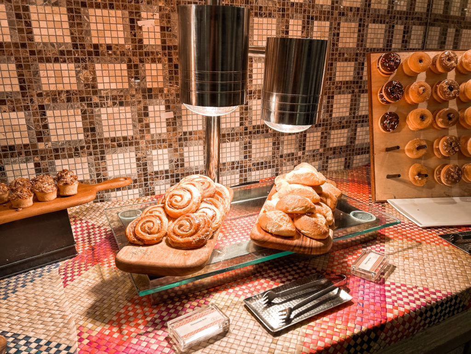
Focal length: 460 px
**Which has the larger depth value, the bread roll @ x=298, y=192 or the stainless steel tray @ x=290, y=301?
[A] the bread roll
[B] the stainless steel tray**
A

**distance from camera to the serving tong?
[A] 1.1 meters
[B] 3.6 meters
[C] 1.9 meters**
A

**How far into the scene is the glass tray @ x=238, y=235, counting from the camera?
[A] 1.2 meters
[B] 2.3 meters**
A

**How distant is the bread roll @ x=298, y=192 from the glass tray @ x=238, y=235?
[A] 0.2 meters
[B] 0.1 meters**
A

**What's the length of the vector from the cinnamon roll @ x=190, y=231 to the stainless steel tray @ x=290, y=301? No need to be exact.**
0.3 meters

